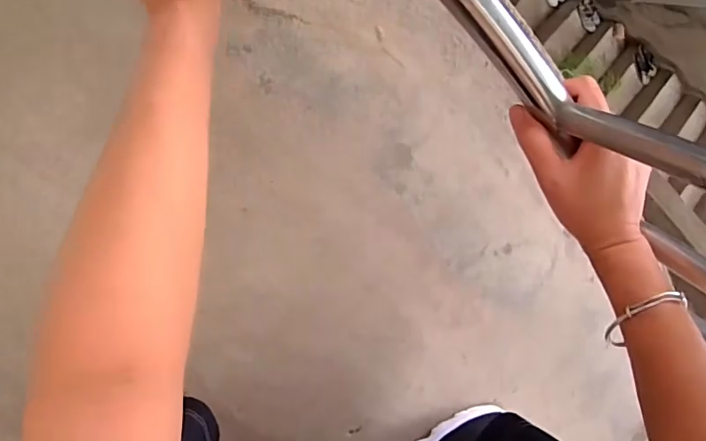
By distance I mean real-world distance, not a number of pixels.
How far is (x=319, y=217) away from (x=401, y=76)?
151 millimetres

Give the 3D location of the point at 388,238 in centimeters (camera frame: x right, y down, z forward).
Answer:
(3.5, 1.8, 53.7)

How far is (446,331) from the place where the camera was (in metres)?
0.60

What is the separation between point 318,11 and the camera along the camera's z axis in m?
0.44

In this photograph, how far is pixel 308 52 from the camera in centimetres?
45.0

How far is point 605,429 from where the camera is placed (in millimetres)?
757

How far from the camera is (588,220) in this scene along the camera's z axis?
13.86 inches

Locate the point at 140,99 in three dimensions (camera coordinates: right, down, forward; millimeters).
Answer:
(-103, -62, 253)

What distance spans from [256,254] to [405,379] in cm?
23.5

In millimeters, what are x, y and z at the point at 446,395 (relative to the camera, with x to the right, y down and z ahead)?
(119, 209, 639)

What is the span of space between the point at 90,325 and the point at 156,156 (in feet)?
0.28

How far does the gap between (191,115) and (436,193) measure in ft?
1.01

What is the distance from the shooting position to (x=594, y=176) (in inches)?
13.49

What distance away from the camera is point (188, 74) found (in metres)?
0.27

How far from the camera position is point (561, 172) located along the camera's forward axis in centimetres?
34.6

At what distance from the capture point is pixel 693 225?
304.3 centimetres
